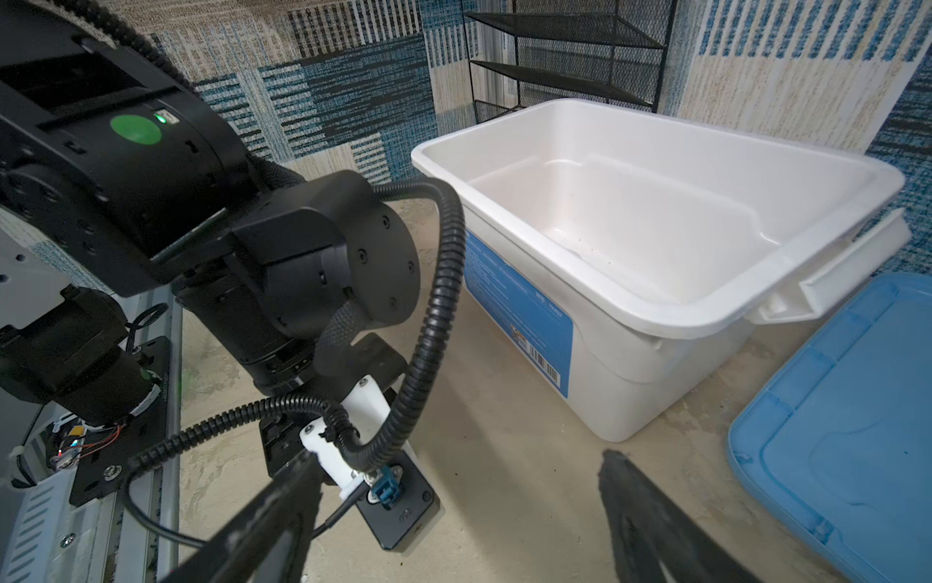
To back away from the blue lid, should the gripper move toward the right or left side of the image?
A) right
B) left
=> B
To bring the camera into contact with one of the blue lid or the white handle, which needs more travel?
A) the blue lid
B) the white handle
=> A
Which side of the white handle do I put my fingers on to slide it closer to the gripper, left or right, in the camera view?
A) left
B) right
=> B
